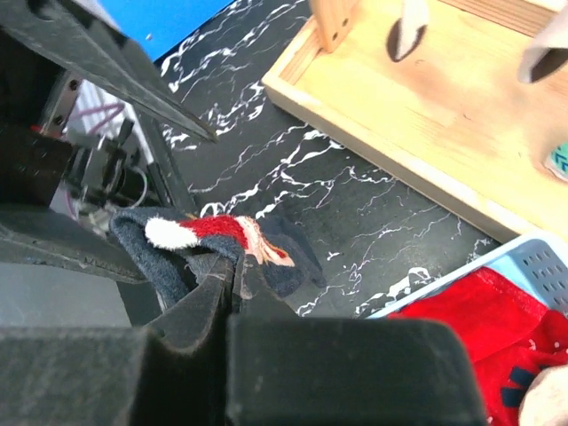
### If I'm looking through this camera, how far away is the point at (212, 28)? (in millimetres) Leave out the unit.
590

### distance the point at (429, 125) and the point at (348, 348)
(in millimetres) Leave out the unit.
482

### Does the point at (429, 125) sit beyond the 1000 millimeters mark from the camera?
Nope

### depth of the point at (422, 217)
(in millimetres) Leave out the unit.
455

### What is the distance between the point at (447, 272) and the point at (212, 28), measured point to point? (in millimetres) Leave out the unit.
481

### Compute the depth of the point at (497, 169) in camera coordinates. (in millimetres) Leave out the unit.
442

